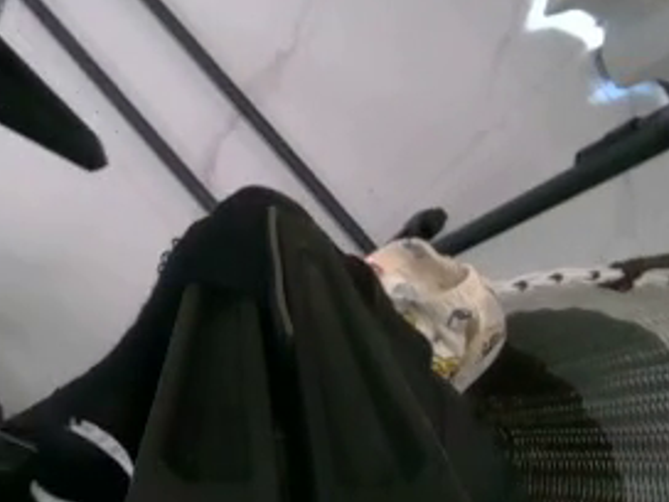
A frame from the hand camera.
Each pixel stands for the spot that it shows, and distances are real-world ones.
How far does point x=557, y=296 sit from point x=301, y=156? 52.2 centimeters.
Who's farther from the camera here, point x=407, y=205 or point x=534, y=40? Point x=534, y=40.
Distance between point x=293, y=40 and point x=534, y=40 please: 44.5 centimeters.
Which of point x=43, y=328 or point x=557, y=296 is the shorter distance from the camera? Point x=557, y=296.
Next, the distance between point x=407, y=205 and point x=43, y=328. 55.8 centimeters.
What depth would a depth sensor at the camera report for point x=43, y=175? 95.6 centimeters.
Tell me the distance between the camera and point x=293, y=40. 119.1 centimeters.
